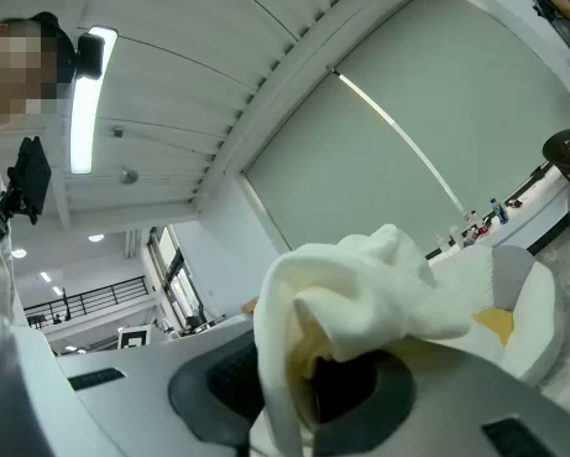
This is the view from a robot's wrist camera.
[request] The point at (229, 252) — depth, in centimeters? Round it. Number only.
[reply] 288
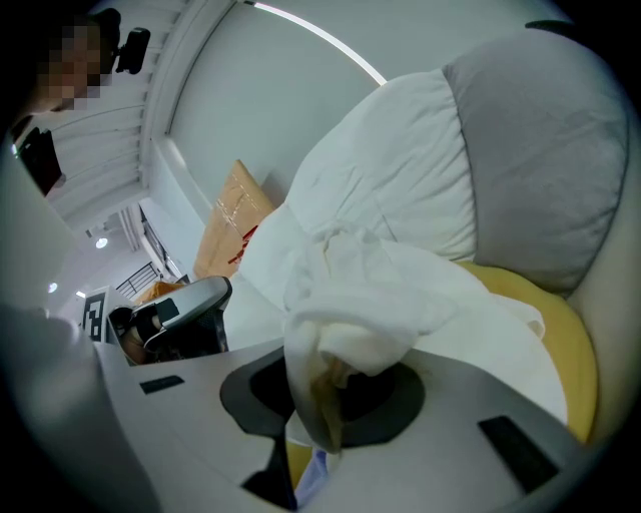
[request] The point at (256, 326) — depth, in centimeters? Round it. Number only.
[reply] 30
